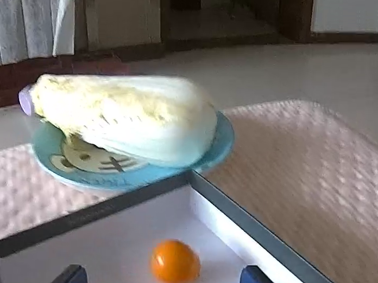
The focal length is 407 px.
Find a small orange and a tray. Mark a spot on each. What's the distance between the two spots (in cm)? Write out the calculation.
Small orange: at (175, 263), depth: about 27.5 cm
Tray: at (279, 258), depth: about 26.4 cm
Gap in the image plane: about 7.1 cm
Depth gap = 27.5 - 26.4 = 1.1 cm
Distance = sqrt(gap in the image plane^2 + depth gap^2) = sqrt(7.1^2 + 1.1^2) = 7.2 cm
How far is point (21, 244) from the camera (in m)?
0.273
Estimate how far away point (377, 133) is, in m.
1.542
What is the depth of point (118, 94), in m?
0.375
